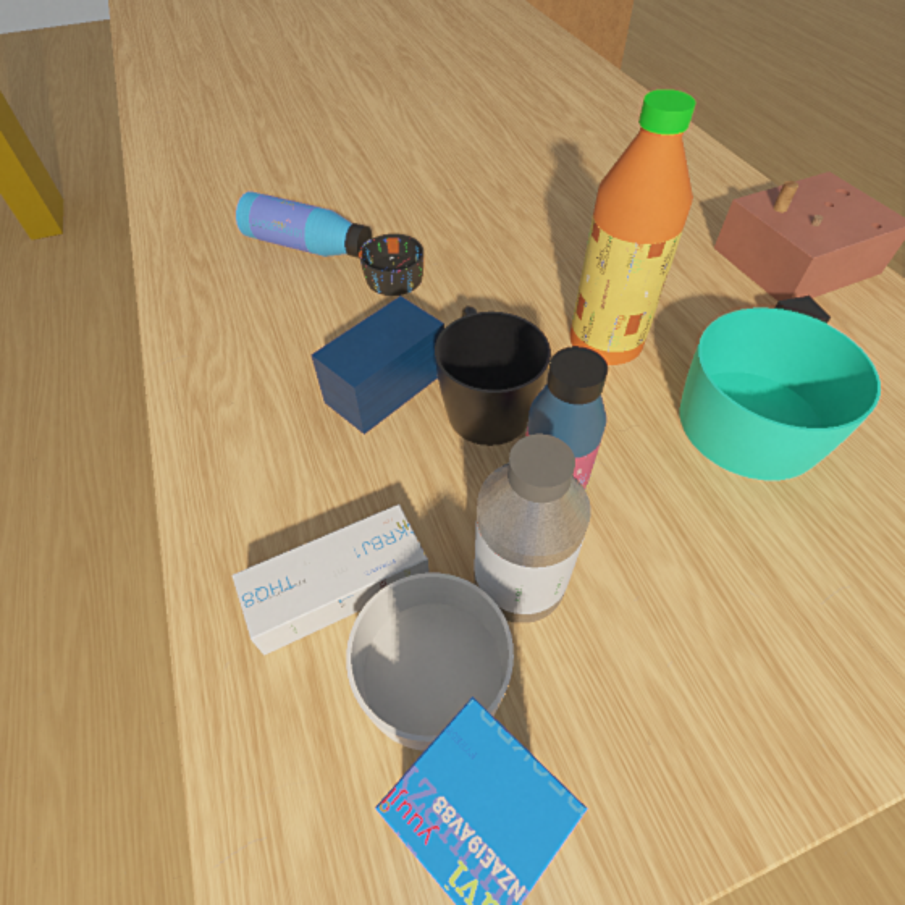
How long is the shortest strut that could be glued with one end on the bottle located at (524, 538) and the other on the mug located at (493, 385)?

0.070 metres.

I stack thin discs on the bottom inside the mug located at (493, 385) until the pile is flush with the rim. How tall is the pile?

0.062 metres.

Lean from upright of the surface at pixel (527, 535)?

32 deg.

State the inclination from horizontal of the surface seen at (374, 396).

90 deg.

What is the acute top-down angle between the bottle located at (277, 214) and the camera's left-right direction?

23 deg.

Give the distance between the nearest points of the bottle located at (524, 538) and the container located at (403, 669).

0.006 metres.

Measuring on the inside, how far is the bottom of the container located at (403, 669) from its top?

0.034 metres.

